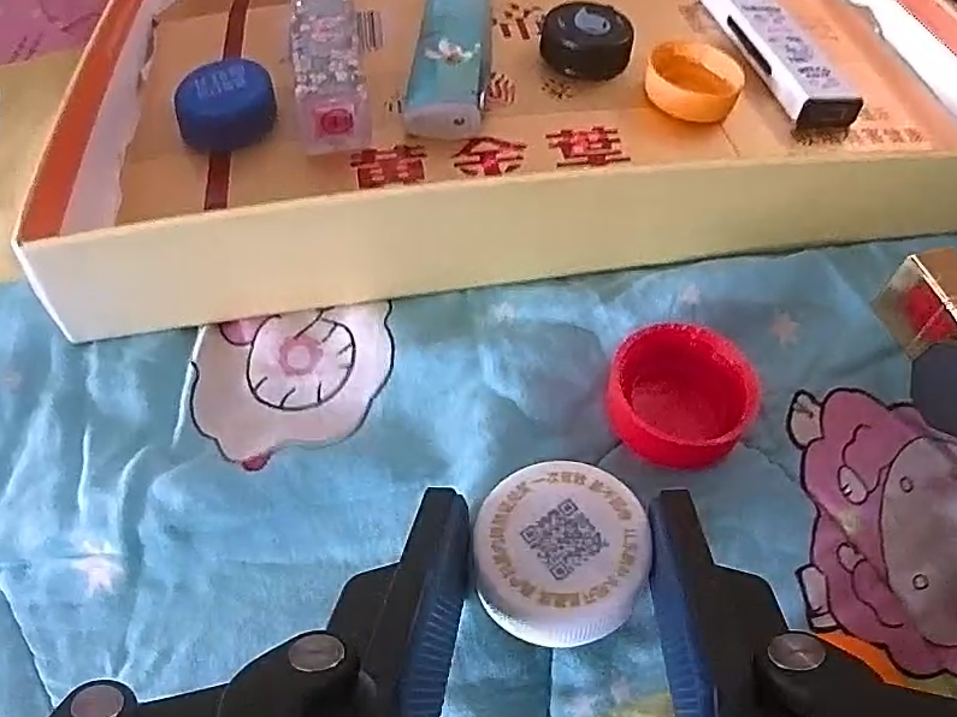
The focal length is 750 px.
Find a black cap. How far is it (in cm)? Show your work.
Position in the image: (586, 39)
Edges: (538, 42), (633, 42)
Size in pixels = 633 − 538 = 95 px
Real size ≈ 3.0 cm
Depth = focal length × real size / size in pixels = 750 × 3.0 / 95 = 23.7 cm
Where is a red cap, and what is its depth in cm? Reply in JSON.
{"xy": [683, 391], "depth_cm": 15.6}
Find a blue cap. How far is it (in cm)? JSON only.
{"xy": [225, 102], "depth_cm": 18.4}
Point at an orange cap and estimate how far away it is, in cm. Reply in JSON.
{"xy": [695, 81], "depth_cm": 22.5}
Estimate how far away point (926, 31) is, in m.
0.258
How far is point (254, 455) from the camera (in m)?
0.137
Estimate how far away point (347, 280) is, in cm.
15.6
